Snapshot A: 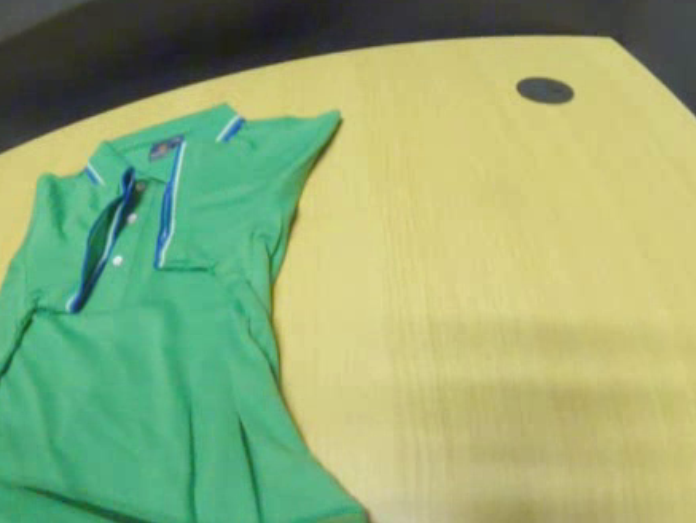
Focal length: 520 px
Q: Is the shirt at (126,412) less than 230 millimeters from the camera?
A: No
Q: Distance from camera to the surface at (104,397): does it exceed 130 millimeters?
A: Yes
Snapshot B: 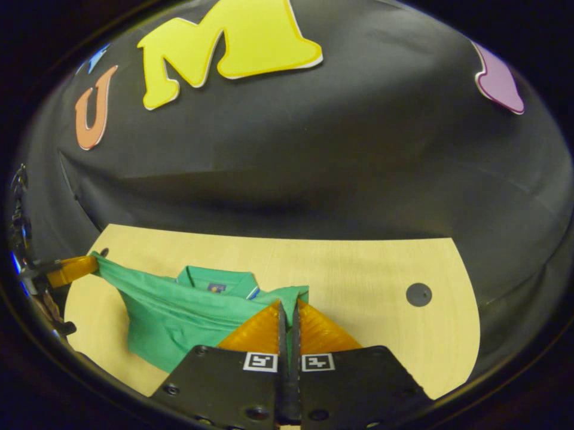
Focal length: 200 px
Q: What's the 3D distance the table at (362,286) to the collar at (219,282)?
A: 264 millimeters
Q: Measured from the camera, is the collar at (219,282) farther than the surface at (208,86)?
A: Yes
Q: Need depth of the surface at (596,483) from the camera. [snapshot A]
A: 212 millimeters
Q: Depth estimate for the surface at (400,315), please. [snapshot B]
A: 236 millimeters
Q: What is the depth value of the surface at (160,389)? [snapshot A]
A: 293 millimeters
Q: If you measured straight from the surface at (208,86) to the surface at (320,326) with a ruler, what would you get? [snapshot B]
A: 360 millimeters
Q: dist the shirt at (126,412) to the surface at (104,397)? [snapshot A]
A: 25 millimeters
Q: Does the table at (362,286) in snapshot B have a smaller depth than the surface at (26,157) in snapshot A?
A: Yes
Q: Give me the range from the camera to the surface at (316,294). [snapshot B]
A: 299 millimeters
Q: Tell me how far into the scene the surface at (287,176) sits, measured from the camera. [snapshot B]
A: 323 millimeters
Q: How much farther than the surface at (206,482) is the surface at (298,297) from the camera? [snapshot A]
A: 85 millimeters
